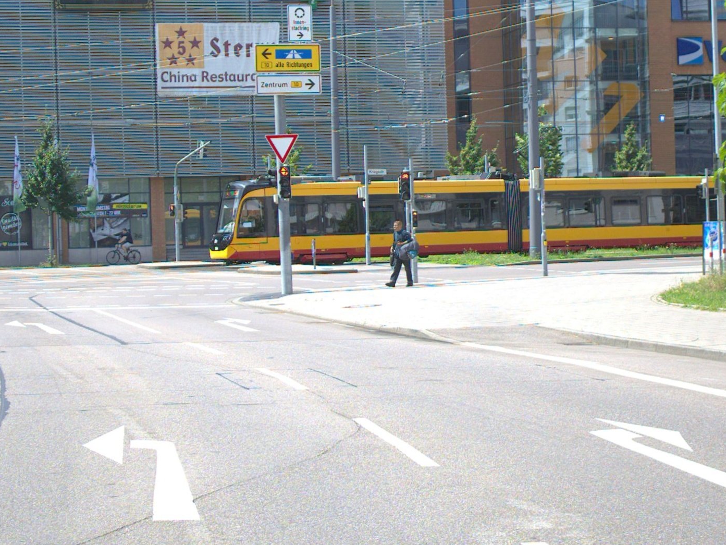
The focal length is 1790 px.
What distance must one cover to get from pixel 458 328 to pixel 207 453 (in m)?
15.8

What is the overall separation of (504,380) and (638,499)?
8.59 metres

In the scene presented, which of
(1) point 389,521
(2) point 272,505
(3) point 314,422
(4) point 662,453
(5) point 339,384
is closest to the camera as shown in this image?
(1) point 389,521

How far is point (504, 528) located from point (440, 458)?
9.69 feet

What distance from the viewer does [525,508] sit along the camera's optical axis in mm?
10007

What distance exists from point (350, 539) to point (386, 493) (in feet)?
5.20

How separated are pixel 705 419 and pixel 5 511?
22.2 ft

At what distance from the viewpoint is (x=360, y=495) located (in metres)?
10.6

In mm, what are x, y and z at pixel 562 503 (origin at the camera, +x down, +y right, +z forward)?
(1304, 1138, 10205)

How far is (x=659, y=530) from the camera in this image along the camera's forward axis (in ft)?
30.3

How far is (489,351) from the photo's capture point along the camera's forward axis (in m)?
24.1

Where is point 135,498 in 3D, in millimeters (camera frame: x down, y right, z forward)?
(1320, -1340, 10509)

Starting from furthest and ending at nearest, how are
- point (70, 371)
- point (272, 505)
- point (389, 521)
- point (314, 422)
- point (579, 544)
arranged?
point (70, 371) → point (314, 422) → point (272, 505) → point (389, 521) → point (579, 544)

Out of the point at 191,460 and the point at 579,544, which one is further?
the point at 191,460

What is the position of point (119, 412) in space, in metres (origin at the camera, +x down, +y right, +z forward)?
(1.23, -2.17, 15.86)

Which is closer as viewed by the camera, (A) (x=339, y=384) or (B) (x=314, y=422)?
(B) (x=314, y=422)

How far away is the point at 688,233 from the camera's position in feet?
257

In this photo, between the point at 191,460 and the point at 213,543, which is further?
the point at 191,460

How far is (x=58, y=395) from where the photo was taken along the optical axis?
57.6 feet

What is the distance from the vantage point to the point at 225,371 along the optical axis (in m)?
20.6

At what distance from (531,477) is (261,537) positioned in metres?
2.73

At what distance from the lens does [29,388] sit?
18.4 metres

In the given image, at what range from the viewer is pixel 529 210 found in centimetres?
7507
